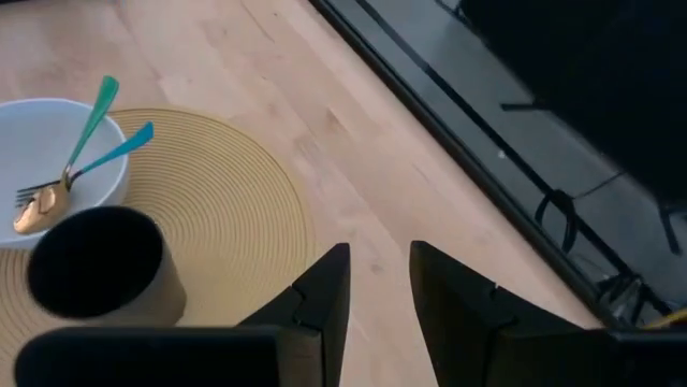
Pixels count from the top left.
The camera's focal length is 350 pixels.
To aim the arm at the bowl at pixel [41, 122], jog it 0.307m left and 0.005m up.
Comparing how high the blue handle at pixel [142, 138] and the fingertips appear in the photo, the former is higher.
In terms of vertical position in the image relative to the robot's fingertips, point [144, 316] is further down.
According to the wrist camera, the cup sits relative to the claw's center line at 0.093m down.
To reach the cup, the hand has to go left.
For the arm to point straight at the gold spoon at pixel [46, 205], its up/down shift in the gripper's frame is 0.068m down.
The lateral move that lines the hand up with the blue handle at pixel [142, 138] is 0.195m left.
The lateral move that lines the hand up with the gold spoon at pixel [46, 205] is 0.294m left.
